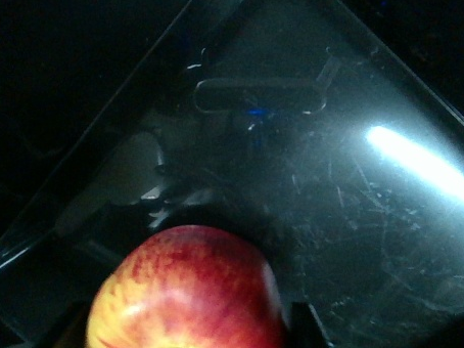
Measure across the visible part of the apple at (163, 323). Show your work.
Real size ≈ 6.3 cm
Edge pixels: (88, 323), (283, 323)
Size in the image = 283 − 88 = 195 px
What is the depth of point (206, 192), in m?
0.17
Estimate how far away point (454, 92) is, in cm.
15.3
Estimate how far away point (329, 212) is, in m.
0.17
